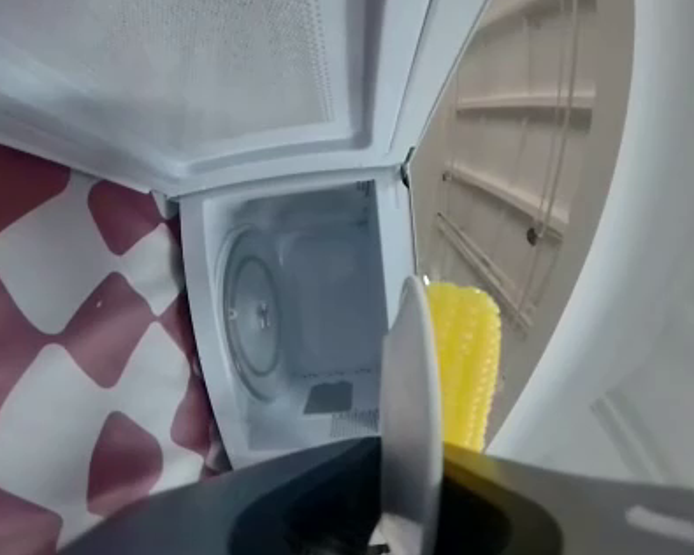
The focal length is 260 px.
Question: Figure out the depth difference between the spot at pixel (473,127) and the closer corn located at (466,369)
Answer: 4166 mm

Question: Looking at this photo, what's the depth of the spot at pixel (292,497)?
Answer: 59 mm

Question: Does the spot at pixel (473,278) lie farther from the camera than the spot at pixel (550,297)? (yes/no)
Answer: yes

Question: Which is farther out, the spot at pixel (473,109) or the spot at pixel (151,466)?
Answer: the spot at pixel (473,109)

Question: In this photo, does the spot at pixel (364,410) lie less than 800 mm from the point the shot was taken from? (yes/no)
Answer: yes

